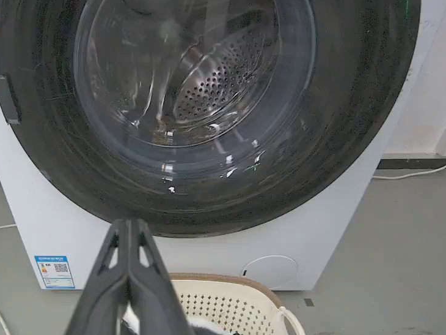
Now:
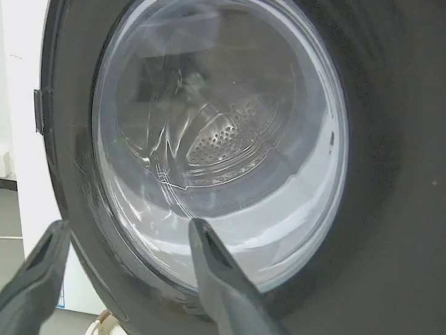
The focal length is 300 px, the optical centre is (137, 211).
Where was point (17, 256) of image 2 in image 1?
[16, 244]
